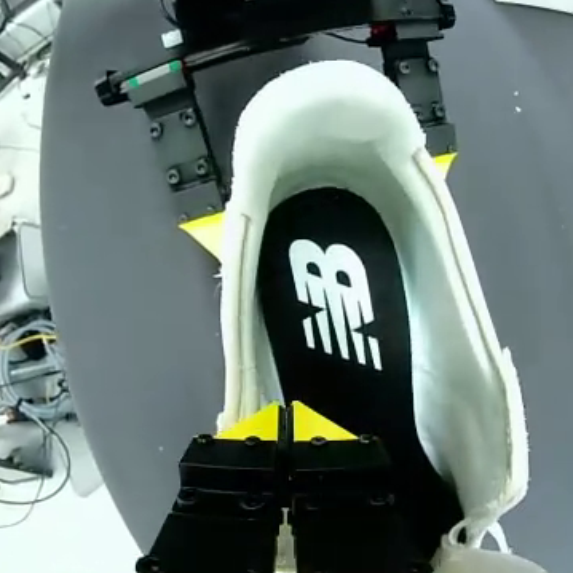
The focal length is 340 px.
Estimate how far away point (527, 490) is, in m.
0.157
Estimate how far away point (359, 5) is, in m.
0.088
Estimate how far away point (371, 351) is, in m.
0.136
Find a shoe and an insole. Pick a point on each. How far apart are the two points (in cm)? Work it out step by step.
Shoe: at (355, 310), depth ~ 13.6 cm
Insole: at (329, 278), depth ~ 13.5 cm
Offset across the image ~ 1.7 cm
Depth offset = 13.6 - 13.5 = 0.1 cm
Distance = sqrt(offset across the image**2 + depth offset**2) = sqrt(1.7**2 + 0.1**2) = 1.7 cm
